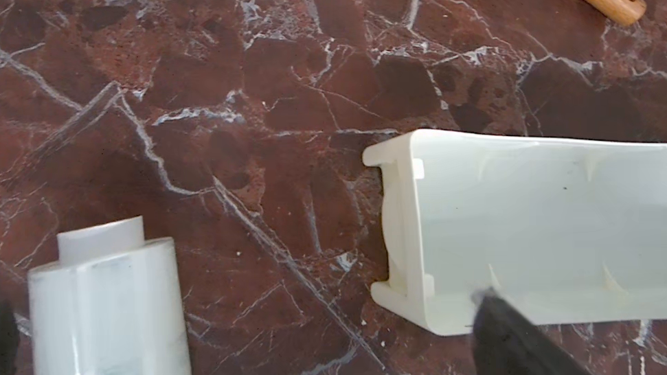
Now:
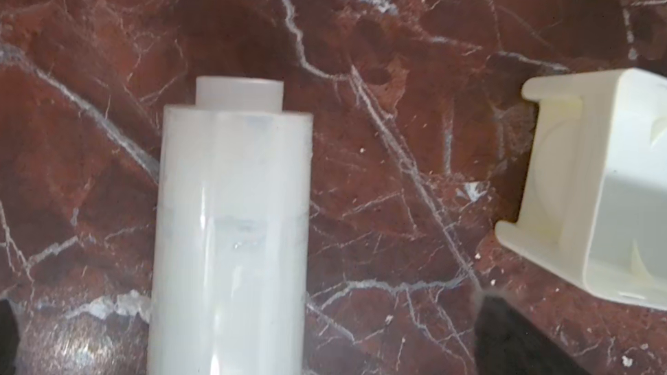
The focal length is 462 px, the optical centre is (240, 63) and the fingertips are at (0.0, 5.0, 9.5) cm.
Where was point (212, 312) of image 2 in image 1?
out of view
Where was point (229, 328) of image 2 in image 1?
out of view
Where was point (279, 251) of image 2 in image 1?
out of view
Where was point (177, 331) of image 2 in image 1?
out of view
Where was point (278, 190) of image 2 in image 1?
[147, 324]
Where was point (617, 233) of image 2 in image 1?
[468, 266]
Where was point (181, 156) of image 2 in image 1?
[48, 320]
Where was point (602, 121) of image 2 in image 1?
[408, 181]
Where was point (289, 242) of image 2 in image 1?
[166, 372]
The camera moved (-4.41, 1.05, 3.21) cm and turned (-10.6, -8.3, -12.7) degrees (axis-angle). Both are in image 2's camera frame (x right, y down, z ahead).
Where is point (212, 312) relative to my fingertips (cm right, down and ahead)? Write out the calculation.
In image 1: out of view, so can't triangulate
Estimated depth ≈ 18.4 cm
Right of the camera ≈ -1.1 cm
Down from the camera ≈ 9.3 cm
From the fingertips = (right, down, depth) - fingertips = (-1.1, 9.3, 18.4) - (0.0, 5.0, 9.5) = (-1.1, 4.3, 8.9) cm
Between the fingers? no
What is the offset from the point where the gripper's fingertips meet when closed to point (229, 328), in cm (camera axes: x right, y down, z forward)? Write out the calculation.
In image 1: out of view, so can't triangulate
Estimated depth ≈ 18.4 cm
Right of the camera ≈ -0.4 cm
Down from the camera ≈ 9.9 cm
From the fingertips = (right, down, depth) - fingertips = (-0.4, 9.9, 18.4) - (0.0, 5.0, 9.5) = (-0.4, 4.9, 8.9) cm
Between the fingers? no
